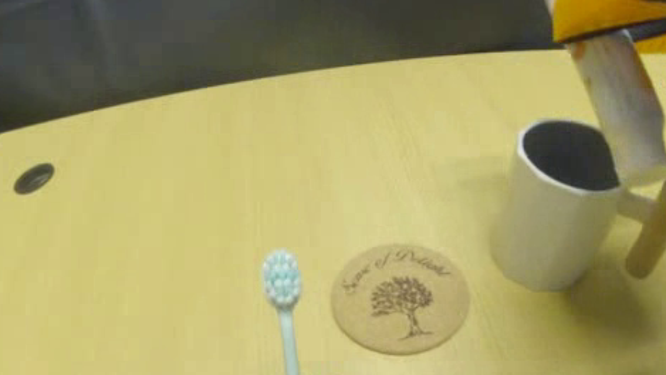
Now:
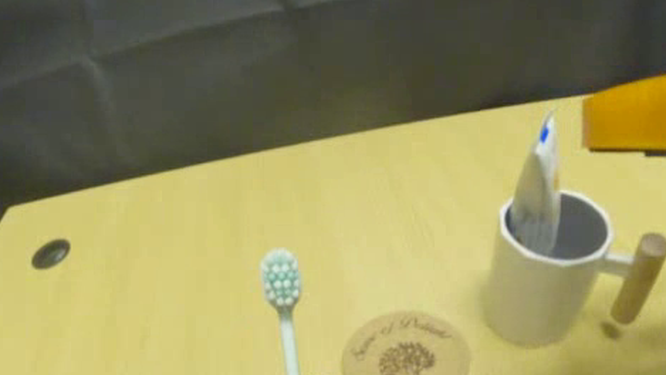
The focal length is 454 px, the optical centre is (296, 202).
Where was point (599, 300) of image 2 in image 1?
[615, 246]
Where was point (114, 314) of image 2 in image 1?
[94, 240]
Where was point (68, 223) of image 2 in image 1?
[54, 147]
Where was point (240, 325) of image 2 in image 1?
[227, 262]
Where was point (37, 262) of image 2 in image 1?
[19, 187]
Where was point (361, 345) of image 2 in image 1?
[352, 278]
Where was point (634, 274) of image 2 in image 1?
[652, 223]
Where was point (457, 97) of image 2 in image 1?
[465, 39]
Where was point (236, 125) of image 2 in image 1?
[234, 55]
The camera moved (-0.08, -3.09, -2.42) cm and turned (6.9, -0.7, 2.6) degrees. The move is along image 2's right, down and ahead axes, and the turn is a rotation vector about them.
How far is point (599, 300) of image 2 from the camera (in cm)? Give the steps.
Same point in image 1: (615, 246)
Lens distortion: too large to triangulate
Depth: about 33.7 cm
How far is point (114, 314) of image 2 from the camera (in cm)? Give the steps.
Same point in image 1: (94, 240)
Lens distortion: too large to triangulate
Depth: about 42.7 cm
